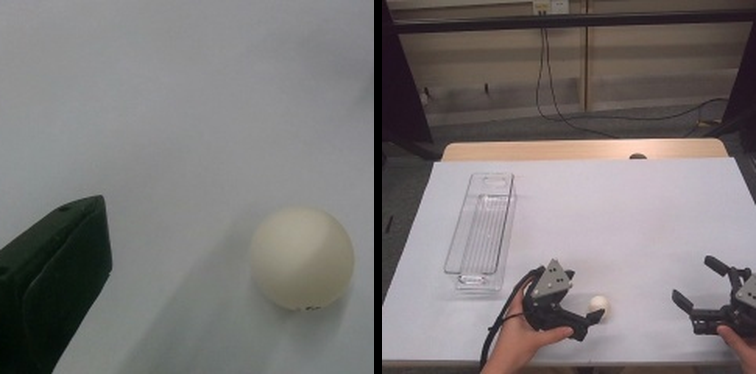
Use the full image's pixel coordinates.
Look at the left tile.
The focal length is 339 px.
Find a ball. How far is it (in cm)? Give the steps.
Position in the image: (301, 258)
Edges: (250, 258), (354, 258)
Apparent span = 354 - 250 = 104 px
True span: about 3.9 cm
Depth = focal length * true span / apparent span = 339 * 3.9 / 104 = 12.7 cm
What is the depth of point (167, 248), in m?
0.150
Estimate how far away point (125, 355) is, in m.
0.120
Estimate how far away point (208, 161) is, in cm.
18.8
